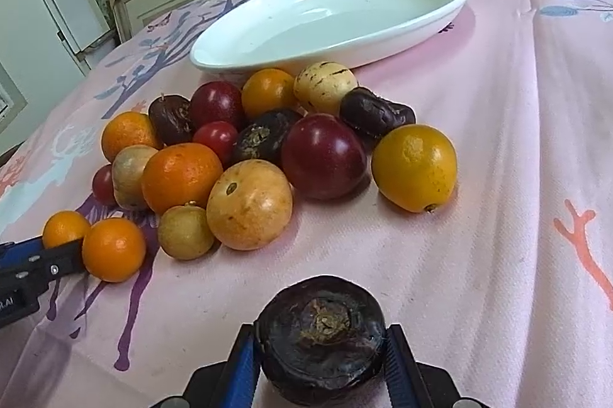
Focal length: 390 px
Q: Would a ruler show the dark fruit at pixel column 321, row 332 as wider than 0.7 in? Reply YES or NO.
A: YES
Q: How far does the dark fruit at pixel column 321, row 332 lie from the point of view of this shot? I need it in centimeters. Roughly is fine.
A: 11
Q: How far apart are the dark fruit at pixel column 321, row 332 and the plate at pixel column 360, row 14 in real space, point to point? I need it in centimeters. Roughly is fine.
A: 33
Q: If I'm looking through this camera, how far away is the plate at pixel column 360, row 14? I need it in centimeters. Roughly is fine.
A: 33
